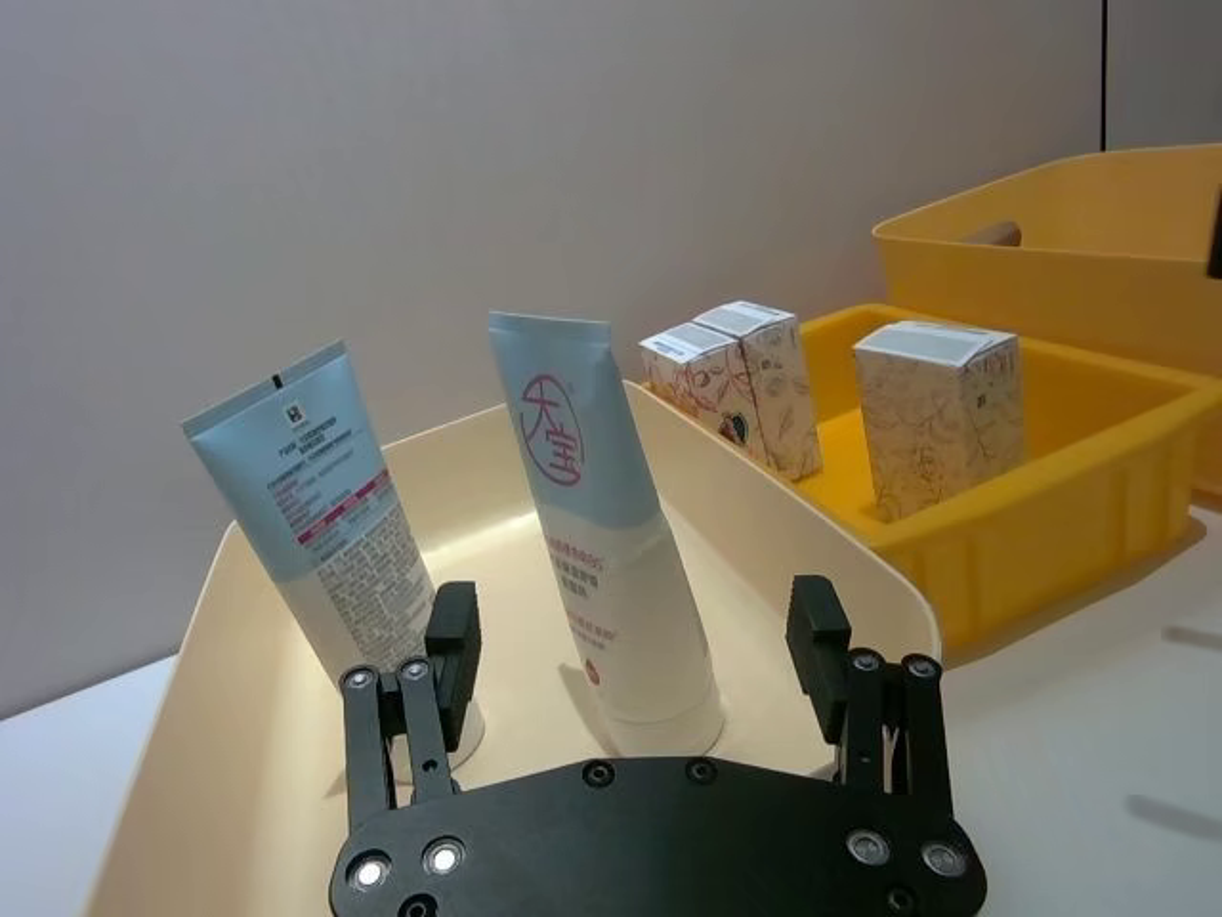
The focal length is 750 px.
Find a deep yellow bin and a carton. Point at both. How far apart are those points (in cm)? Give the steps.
Deep yellow bin: at (1104, 272), depth ≈ 33.4 cm
Carton: at (940, 386), depth ≈ 31.5 cm
Difference in the image plane ≈ 9.9 cm
Depth difference = 33.4 - 31.5 = 1.9 cm
Straight-line distance = sqrt(difference in the image plane^2 + depth difference^2) = sqrt(9.9^2 + 1.9^2) = 10.1 cm
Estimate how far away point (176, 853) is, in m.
0.24
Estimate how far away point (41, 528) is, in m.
0.43
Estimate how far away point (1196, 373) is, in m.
0.31
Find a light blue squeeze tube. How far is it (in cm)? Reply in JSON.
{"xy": [617, 564], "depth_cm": 24.4}
